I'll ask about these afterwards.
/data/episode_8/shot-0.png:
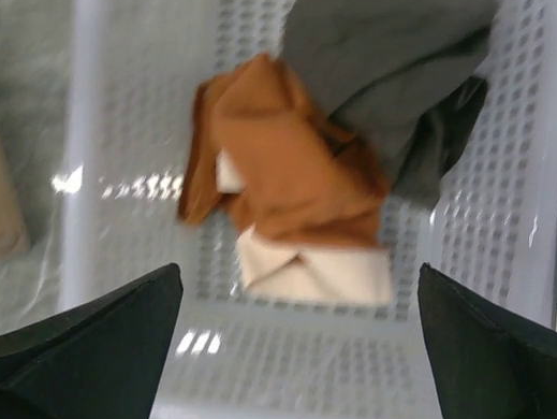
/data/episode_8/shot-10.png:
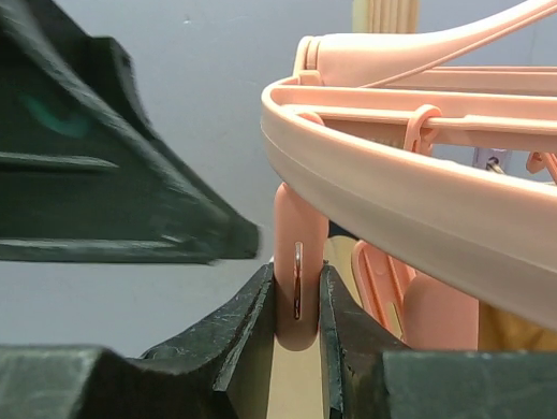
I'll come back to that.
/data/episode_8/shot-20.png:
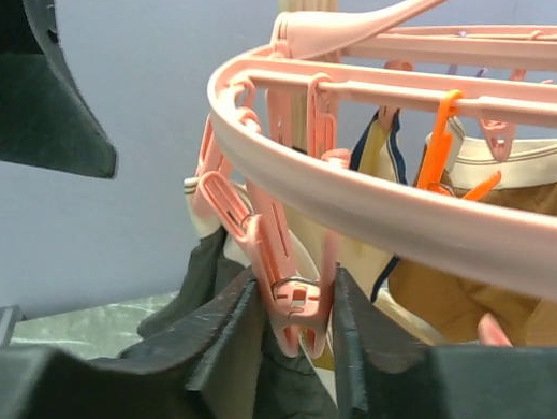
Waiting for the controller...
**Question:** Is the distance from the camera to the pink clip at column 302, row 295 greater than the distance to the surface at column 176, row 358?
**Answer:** Yes

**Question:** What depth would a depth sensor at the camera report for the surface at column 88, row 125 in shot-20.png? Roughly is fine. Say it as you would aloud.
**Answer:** One hundred ninety-four millimetres

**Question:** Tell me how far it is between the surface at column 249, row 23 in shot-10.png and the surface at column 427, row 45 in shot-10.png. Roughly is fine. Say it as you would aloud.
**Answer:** Two hundred eighty-nine millimetres

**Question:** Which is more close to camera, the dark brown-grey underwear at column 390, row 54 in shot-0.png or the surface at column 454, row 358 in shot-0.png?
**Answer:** The surface at column 454, row 358 in shot-0.png

